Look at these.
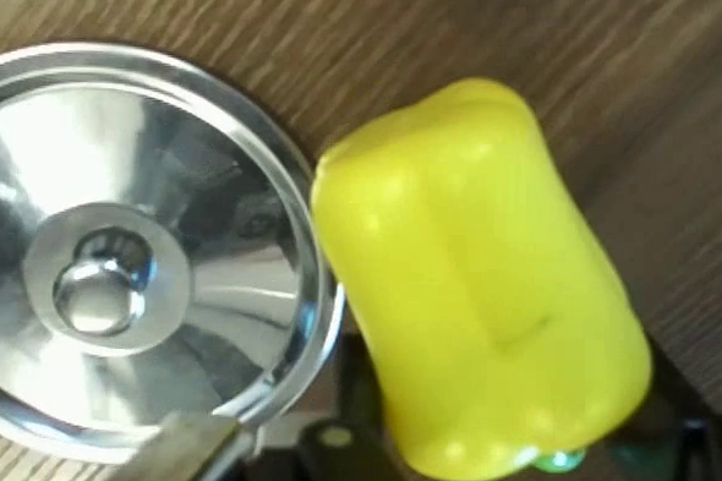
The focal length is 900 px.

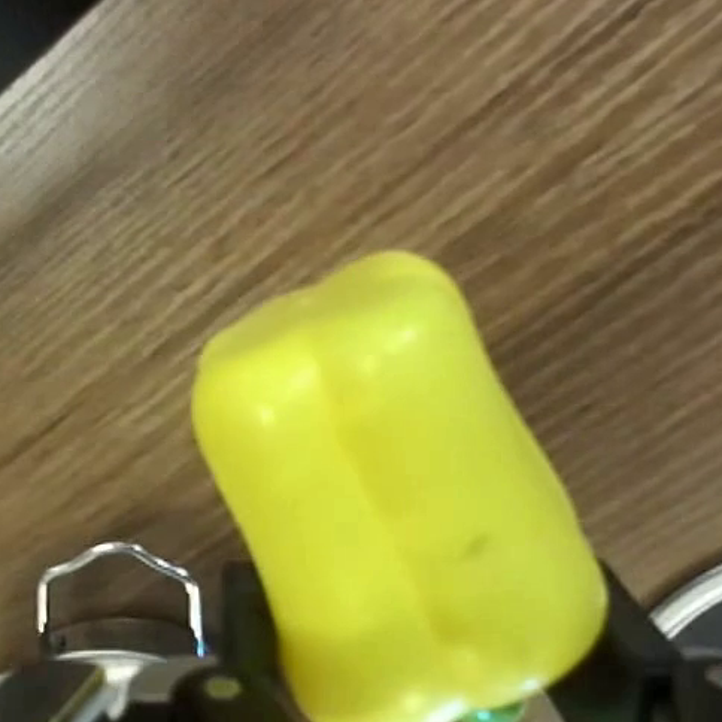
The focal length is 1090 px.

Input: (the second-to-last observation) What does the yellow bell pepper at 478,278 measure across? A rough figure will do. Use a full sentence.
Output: The width of the yellow bell pepper at 478,278 is 43 millimetres.
